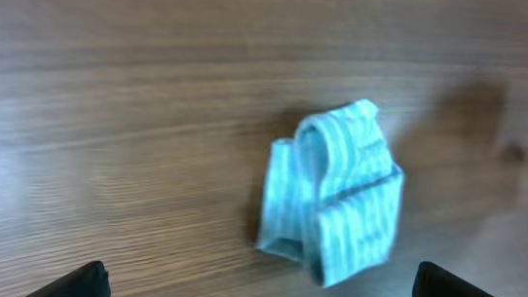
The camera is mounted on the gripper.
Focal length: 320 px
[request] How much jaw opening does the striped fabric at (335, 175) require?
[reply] 10.4 cm
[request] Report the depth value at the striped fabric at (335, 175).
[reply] 21.5 cm
